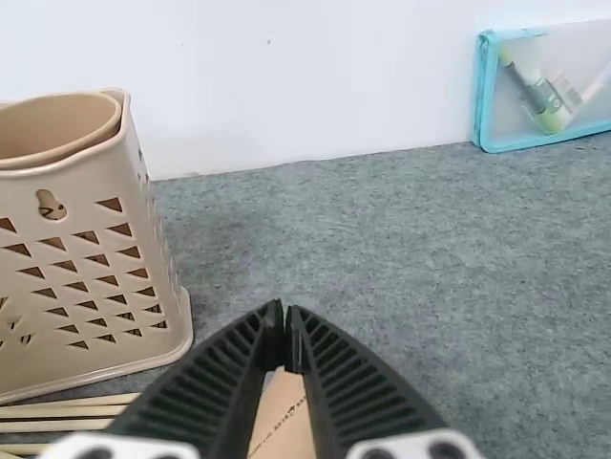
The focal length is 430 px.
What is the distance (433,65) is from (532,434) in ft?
1.213

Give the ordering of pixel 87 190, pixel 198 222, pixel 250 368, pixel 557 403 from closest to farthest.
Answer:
pixel 250 368 < pixel 87 190 < pixel 557 403 < pixel 198 222

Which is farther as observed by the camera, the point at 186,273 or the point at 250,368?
the point at 186,273

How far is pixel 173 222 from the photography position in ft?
1.375

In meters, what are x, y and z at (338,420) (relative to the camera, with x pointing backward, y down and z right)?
(-0.085, 0.037, 0.005)

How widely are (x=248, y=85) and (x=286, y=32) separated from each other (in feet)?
0.212

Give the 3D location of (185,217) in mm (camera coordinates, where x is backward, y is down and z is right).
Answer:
(-425, -12, -126)

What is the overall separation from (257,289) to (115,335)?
106mm

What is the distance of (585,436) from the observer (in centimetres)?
24.4

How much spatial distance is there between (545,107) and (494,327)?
1.059 feet

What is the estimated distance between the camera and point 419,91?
0.484 meters

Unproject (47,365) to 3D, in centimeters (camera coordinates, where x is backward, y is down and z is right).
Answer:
(-27.7, 8.7, -17.1)

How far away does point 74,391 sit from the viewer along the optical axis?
285 millimetres

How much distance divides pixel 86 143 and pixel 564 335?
31.5 cm

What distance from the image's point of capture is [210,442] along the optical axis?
0.260 feet

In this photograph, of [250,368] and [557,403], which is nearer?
[250,368]

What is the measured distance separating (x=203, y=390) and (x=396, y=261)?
284 mm

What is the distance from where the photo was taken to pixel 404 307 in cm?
32.1

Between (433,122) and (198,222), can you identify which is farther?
(433,122)

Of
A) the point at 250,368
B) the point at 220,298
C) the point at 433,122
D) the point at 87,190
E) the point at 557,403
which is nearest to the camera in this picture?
the point at 250,368

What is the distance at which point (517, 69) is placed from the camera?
47.2 centimetres

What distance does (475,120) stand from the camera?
1.657 feet

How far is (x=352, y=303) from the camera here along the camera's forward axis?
32.5cm
